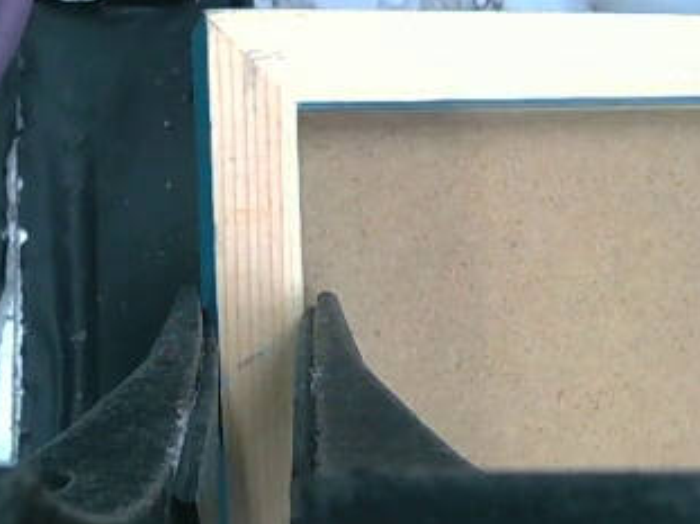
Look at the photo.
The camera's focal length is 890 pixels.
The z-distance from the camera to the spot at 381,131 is 0.15 m.
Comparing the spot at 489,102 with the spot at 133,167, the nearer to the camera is the spot at 489,102.
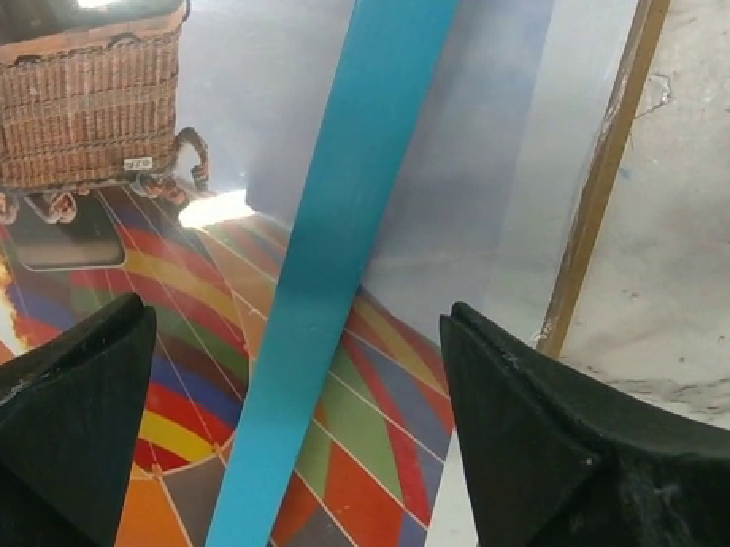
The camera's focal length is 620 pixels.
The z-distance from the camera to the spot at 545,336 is 0.18 m.
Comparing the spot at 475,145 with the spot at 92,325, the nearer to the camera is the spot at 92,325.
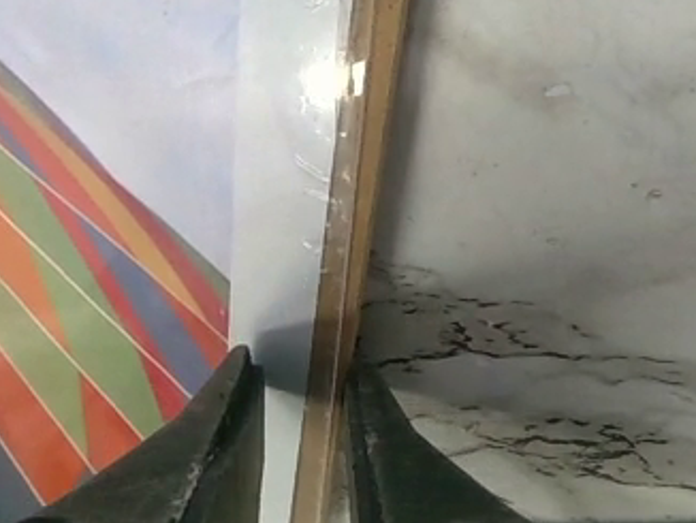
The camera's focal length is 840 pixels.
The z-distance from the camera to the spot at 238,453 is 0.10 m.
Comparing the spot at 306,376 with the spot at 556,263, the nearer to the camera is the spot at 556,263.
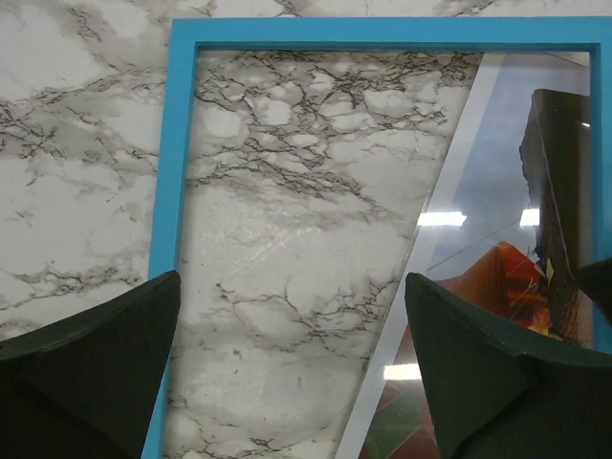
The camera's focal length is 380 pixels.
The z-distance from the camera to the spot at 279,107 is 0.31 m.
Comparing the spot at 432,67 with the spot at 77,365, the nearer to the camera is the spot at 77,365.
